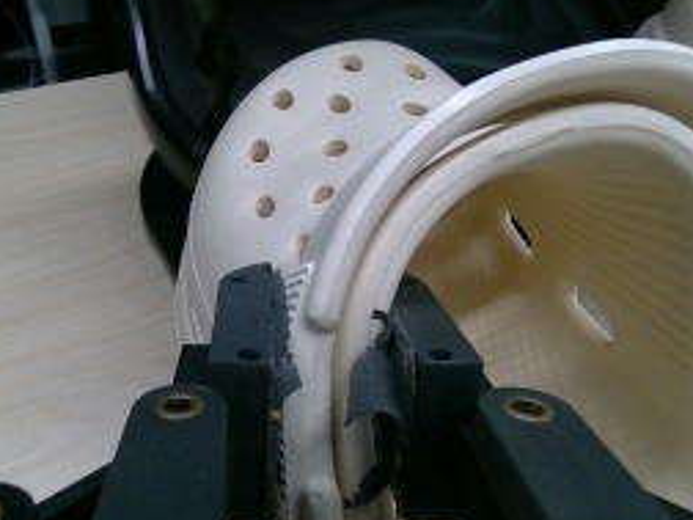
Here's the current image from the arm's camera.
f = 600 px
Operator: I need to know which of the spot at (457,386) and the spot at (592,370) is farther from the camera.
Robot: The spot at (592,370).
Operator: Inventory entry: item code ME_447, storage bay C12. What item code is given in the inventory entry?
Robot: The item code given is ME_447.
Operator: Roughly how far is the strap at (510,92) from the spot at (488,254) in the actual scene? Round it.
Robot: 11 cm.
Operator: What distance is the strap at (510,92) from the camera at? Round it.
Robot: 10 cm.
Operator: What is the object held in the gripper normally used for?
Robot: Wearing on the foot
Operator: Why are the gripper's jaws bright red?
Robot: The gripper's jaws aren't bright red; they are a dark, nearly black colour.
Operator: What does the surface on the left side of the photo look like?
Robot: It is a pale, light wood-toned surface with a faint grain.
